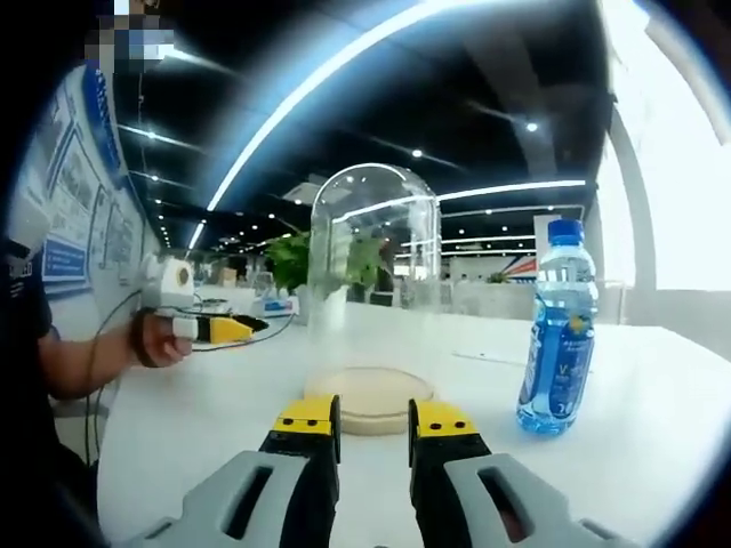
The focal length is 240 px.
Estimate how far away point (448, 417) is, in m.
0.08
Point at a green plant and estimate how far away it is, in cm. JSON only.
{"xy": [291, 257], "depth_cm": 61.1}
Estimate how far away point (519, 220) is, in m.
4.42
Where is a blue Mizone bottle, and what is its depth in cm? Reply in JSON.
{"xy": [559, 333], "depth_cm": 16.0}
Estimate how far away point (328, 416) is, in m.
0.08
